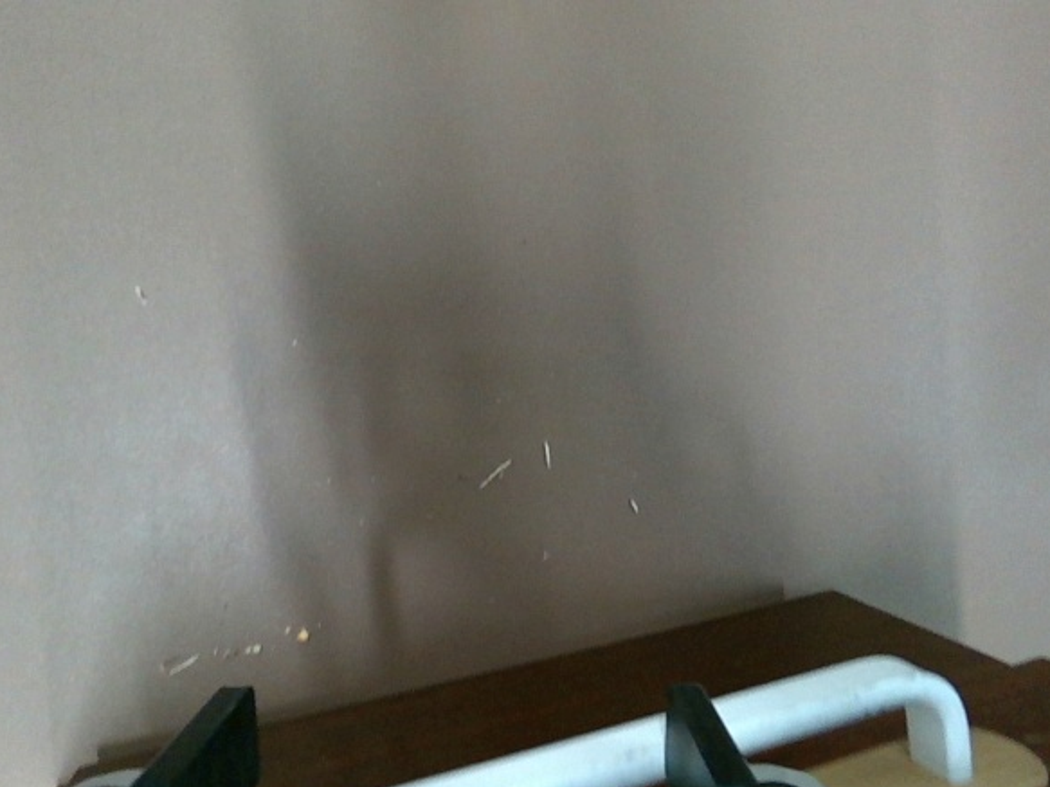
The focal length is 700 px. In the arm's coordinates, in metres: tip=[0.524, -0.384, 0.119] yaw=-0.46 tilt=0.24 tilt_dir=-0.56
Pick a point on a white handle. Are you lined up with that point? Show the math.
White handle: pixel (645, 766)
Going straight down, the gripper lands at: (406, 559)
Error right in the image ≈ 0.049 m
Error up in the image ≈ -0.027 m
Image right, in the arm's axes = (cos(yaw), sin(yaw)) = (cos(-0.46), sin(-0.46)) = (0.896, -0.444)
Image up, in the arm's axes = (-sin(yaw), cos(yaw)) = (0.444, 0.896)
Move = error right × image right + error up × image up = 0.049 × (0.896, -0.444) + (-0.027) × (0.444, 0.896) = (0.032, -0.046) m
Goal = tip + move = (0.524, -0.384) + (0.032, -0.046) = (0.556, -0.430) m
Length of the move = √(0.032² + (-0.046)²) = 0.056 m
Lined up (within 0.02 m)? 0.056 ≥ 0.02, so no
